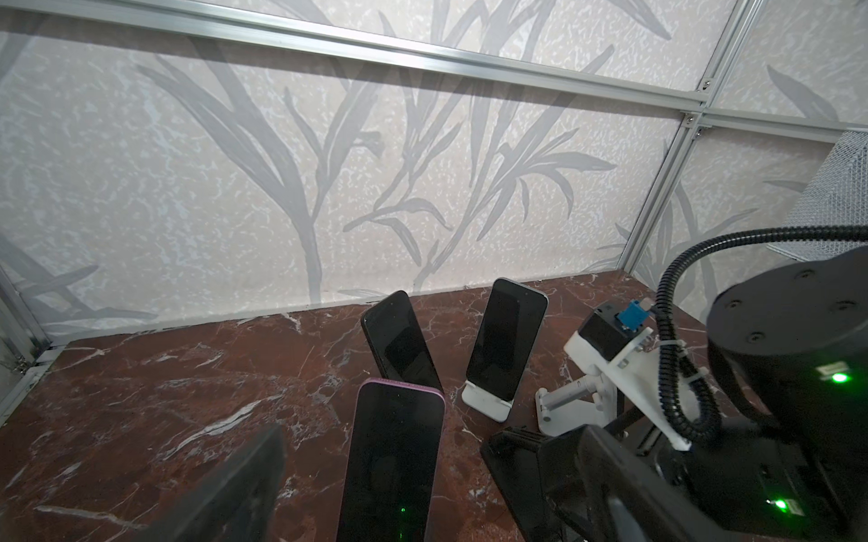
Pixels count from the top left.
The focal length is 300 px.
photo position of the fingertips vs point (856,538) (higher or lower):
higher
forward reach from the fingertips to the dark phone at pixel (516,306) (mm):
260
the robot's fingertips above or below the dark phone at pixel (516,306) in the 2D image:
below
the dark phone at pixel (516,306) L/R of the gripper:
right
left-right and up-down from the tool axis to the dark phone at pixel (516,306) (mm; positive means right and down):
107, 124
